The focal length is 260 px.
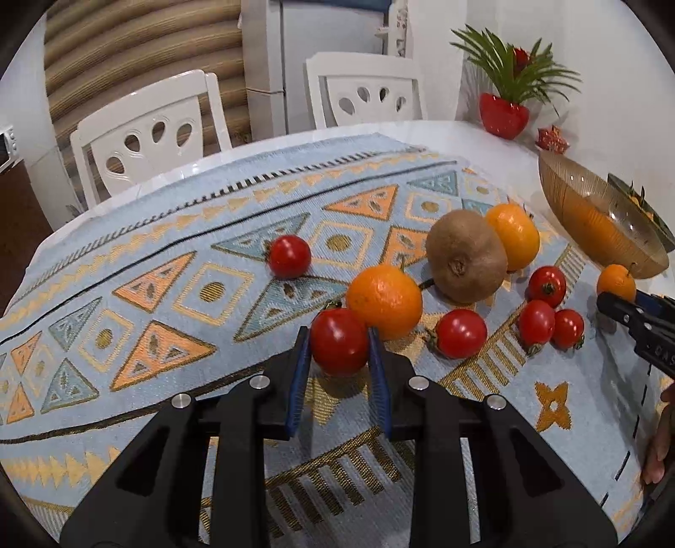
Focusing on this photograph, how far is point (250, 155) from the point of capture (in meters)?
0.361

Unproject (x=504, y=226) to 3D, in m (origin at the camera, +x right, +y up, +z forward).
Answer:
(0.123, 0.032, 0.161)

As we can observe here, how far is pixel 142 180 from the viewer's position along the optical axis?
42.1 cm

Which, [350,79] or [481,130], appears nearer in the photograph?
[350,79]

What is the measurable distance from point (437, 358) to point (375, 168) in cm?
22.2

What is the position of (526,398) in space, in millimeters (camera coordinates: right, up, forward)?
(114, -77, 111)

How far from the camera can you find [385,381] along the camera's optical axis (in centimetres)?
8.1

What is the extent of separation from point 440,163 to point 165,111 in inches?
21.64

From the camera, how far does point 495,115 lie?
0.512 m

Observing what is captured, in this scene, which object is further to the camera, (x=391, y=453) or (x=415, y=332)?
(x=415, y=332)

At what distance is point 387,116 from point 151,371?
71.8 cm

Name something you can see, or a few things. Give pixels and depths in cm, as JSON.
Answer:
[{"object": "tomato", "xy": [338, 340], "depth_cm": 10.8}]

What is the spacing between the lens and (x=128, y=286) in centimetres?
16.2

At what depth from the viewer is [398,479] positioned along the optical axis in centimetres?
9.0

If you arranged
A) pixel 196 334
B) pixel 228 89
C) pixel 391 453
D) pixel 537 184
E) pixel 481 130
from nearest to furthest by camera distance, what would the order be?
pixel 391 453
pixel 196 334
pixel 537 184
pixel 481 130
pixel 228 89

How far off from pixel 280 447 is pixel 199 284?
12.2 cm

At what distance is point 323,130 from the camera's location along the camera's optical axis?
0.455m

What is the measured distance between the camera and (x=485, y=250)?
0.445 ft
